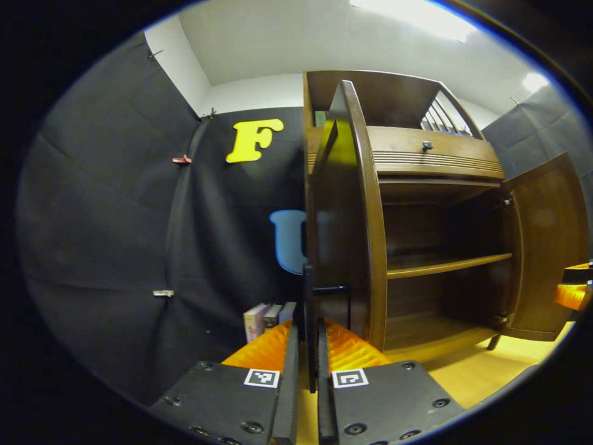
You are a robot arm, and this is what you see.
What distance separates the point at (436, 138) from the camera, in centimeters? ~37.0 cm
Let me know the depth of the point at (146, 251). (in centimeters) ~62.9 cm
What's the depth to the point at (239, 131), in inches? ~39.2 in
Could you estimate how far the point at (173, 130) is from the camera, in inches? ~31.1 in
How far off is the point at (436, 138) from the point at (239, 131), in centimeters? ~99.3 cm
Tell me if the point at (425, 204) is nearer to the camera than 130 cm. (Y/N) Y
